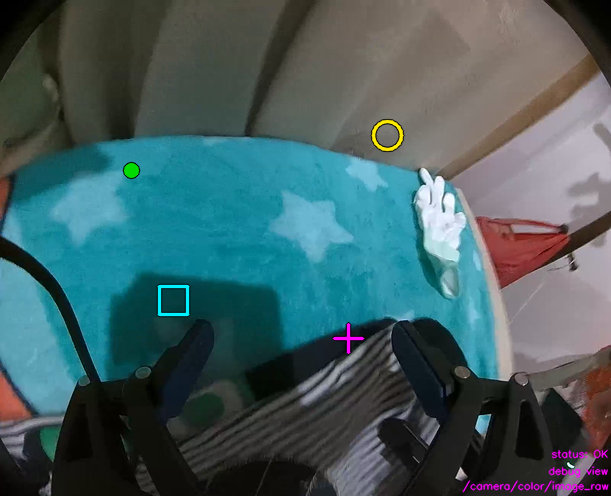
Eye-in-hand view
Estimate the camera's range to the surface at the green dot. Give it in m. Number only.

0.12

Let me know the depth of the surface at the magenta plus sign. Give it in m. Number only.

0.15

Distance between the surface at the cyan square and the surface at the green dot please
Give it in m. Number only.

0.09

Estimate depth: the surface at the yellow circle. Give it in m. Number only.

0.24

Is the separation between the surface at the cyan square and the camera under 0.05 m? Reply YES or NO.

NO

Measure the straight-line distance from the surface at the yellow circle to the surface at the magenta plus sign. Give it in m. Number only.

0.23

